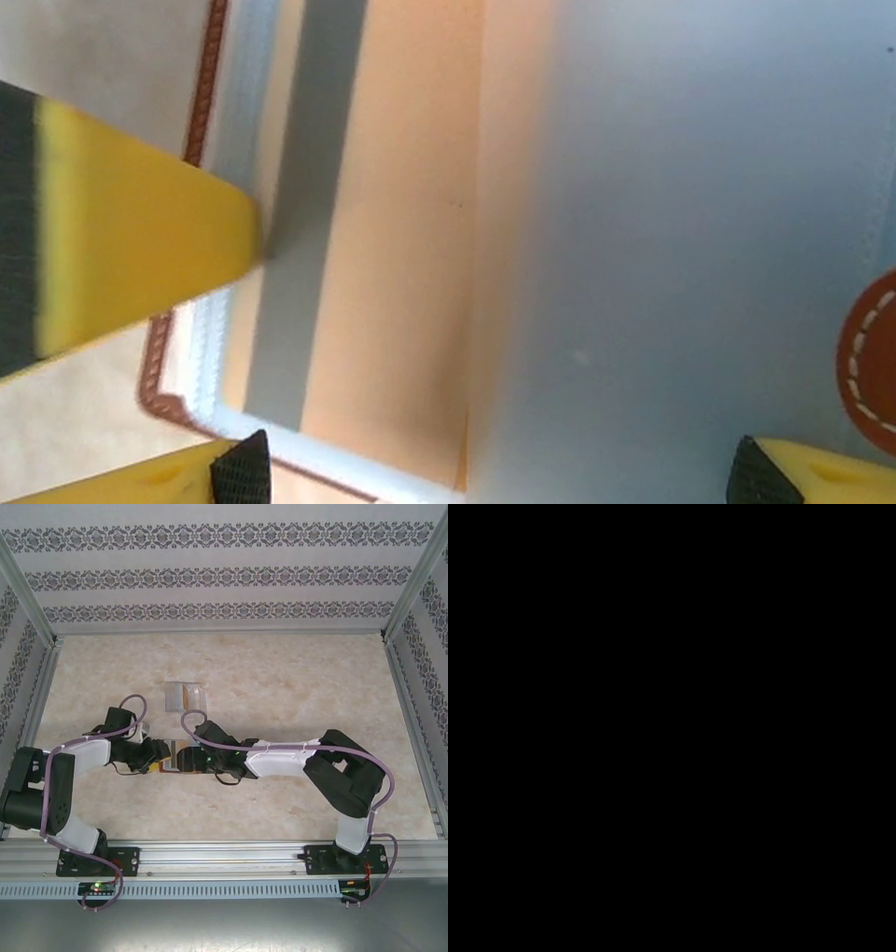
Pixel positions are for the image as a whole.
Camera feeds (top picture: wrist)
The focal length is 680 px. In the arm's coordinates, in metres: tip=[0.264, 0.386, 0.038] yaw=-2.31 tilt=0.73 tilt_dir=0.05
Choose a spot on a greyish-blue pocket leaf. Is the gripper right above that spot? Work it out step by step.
Greyish-blue pocket leaf: pixel (701, 229)
Going straight down, the gripper lands at: (532, 455)
Offset right in the picture ≈ 0.024 m
Offset up in the picture ≈ 0.034 m
Picture right, in the arm's axes = (cos(yaw), sin(yaw)) = (cos(-2.31), sin(-2.31)) = (-0.674, -0.739)
Picture up, in the arm's axes = (-sin(yaw), cos(yaw)) = (0.739, -0.674)
Move = offset right × picture right + offset up × picture up = 0.024 × (-0.674, -0.739) + 0.034 × (0.739, -0.674) = (0.009, -0.041) m
Goal = tip + move = (0.264, 0.386) + (0.009, -0.041) = (0.273, 0.345) m
Length of the move = √(0.009² + (-0.041)²) = 0.042 m
Lined up (within 0.02 m)? 0.042 ≥ 0.02, so no
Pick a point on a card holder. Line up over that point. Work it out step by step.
Card holder: pixel (356, 229)
Going straight down, the gripper lands at: (532, 455)
Offset right in the picture ≈ -0.033 m
Offset up in the picture ≈ 0.035 m
Picture right, in the arm's axes = (cos(yaw), sin(yaw)) = (cos(-2.31), sin(-2.31)) = (-0.674, -0.739)
Picture up, in the arm's axes = (-sin(yaw), cos(yaw)) = (0.739, -0.674)
Move = offset right × picture right + offset up × picture up = -0.033 × (-0.674, -0.739) + 0.035 × (0.739, -0.674) = (0.048, 0.001) m
Goal = tip + move = (0.264, 0.386) + (0.048, 0.001) = (0.312, 0.387) m
Length of the move = √(0.048² + 0.001²) = 0.048 m
Lined up to begin with (within 0.02 m)? 0.048 ≥ 0.02, so no
